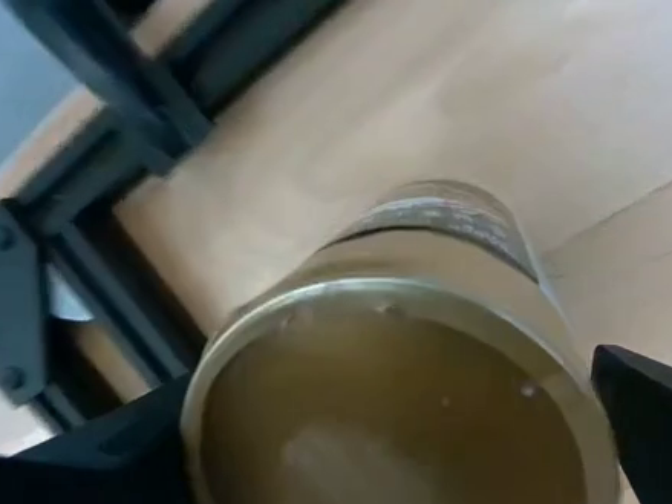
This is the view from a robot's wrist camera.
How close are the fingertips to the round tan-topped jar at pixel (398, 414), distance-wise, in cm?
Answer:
4.0 centimeters
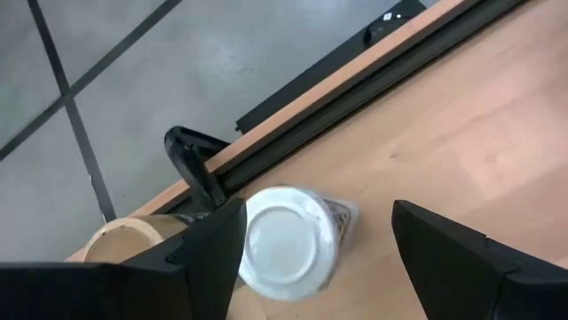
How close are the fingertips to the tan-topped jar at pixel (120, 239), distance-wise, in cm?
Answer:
9.5 centimeters
